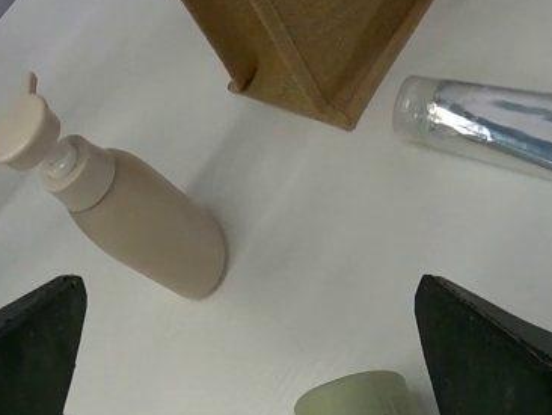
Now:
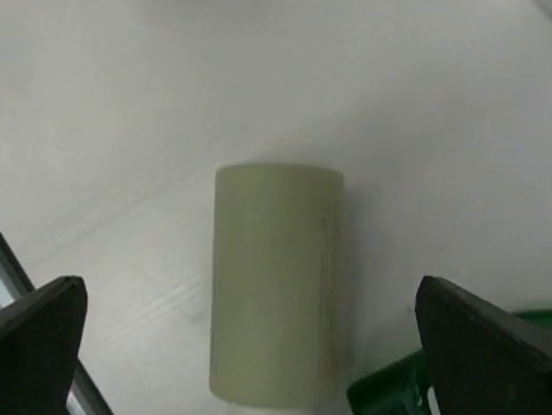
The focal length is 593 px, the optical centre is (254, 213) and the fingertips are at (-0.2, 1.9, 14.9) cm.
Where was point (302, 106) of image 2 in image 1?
[359, 332]
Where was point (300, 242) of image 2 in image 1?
out of view
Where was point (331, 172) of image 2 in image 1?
[381, 372]
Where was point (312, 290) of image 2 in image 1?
out of view
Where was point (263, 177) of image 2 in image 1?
[323, 394]
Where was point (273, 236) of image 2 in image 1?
out of view
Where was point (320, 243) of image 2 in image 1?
out of view
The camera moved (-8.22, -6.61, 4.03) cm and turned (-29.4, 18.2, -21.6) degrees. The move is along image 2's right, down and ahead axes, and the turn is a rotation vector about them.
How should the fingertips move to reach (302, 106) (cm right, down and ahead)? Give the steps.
In image 1: (359, 332)
Lens distortion: small
With the camera's turn undone = (359, 332) rotated by (29.4, -18.2, 21.6) degrees = (177, 19)
Shift in x = 177 - 302 = -125 px
Pixels from centre = 177 - 254 = -77 px
Depth = (focal length * move right - pixels from centre * move ahead) / shift = (593 * (-8.22) - (-77) * 4.03) / (-125) = (-4874.46 - (-310.31)) / (-125) = -4564.15 / (-125) = 36.5 cm
Right of the camera = (x - centre x) * depth / focal length = (302 - 254) * 36.5 / 593 = 3.0 cm
Down from the camera = (y - centre y) * depth / focal length = (106 - 213) * 36.5 / 593 = -6.6 cm
From the fingertips = (right, down, depth) - fingertips = (3.0, -6.6, 36.5) - (-0.2, 1.9, 14.9) = (3.2, -8.5, 21.6) cm
Is that point where the fingertips would close? no
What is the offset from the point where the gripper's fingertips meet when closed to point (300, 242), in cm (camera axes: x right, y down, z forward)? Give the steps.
In image 1: out of view, so can't triangulate
Depth by eye: about 29.7 cm
Right of the camera = (x - centre x) * depth / focal length = (300 - 254) * 29.7 / 593 = 2.3 cm
Down from the camera = (y - centre y) * depth / focal length = (242 - 213) * 29.7 / 593 = 1.5 cm
From the fingertips = (right, down, depth) - fingertips = (2.3, 1.5, 29.7) - (-0.2, 1.9, 14.9) = (2.5, -0.4, 14.8) cm
Is that point where the fingertips would close? no
